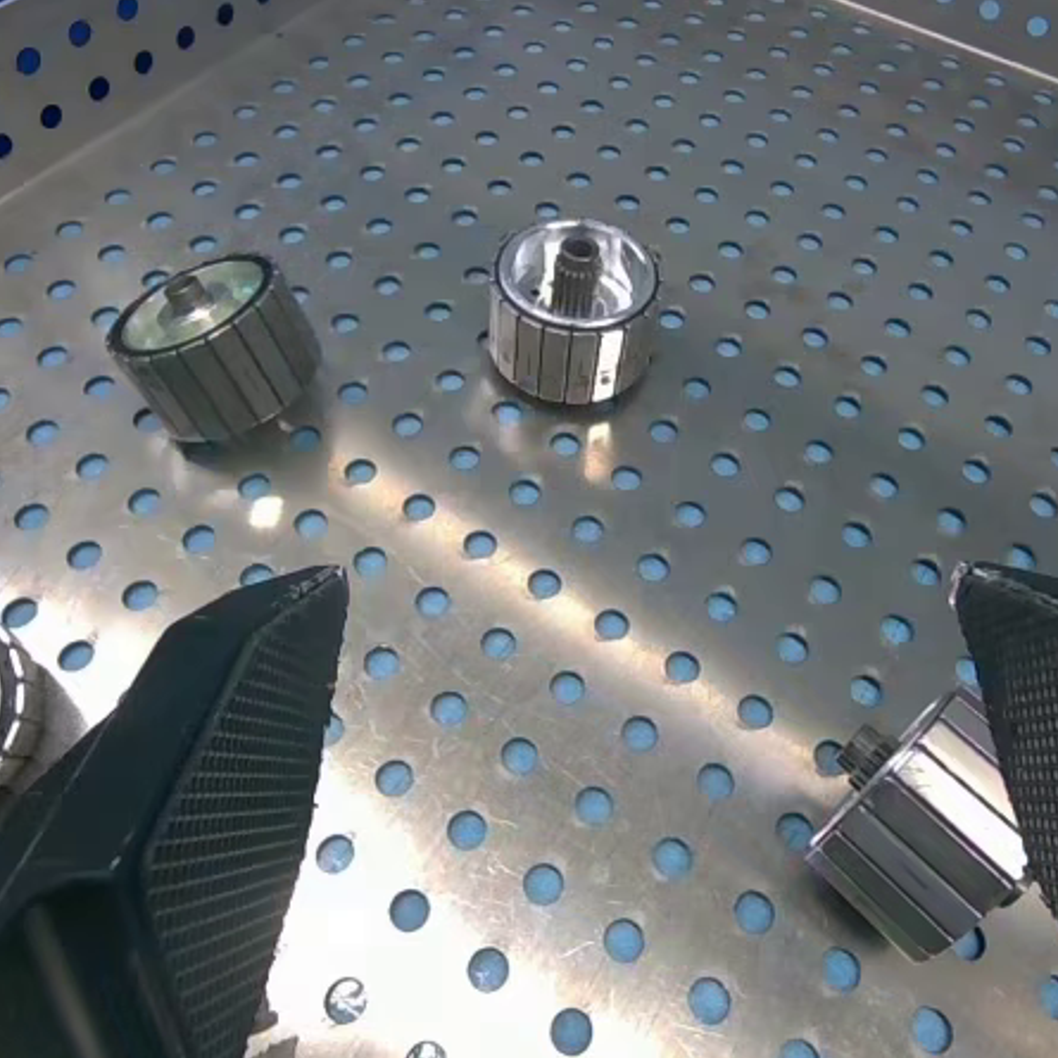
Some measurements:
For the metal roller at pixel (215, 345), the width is 0.037 metres.
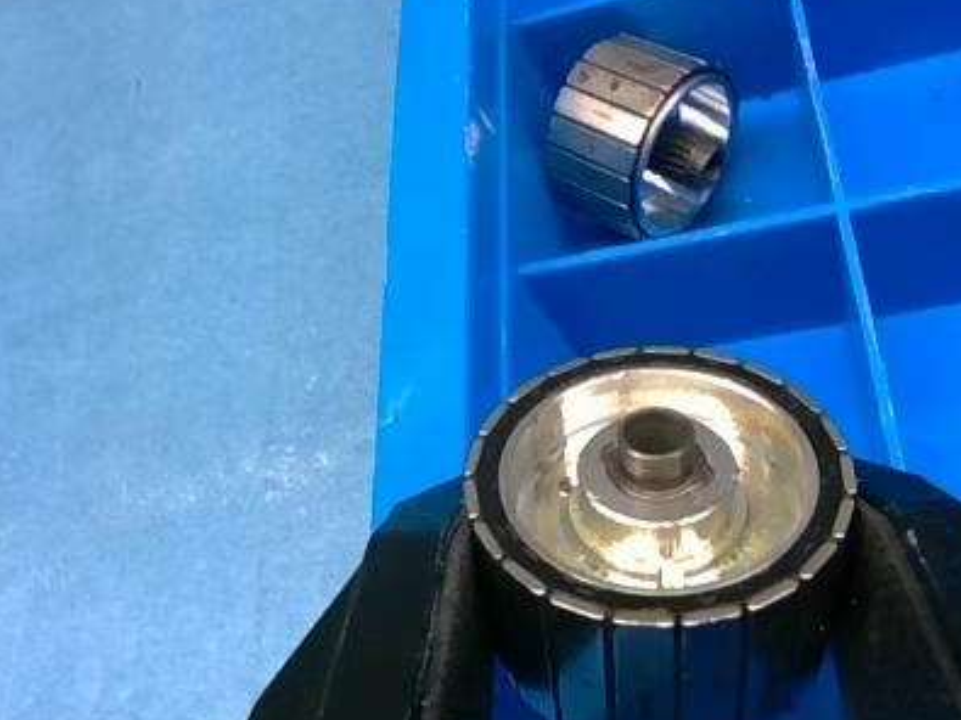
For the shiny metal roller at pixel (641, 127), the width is 0.033 metres.
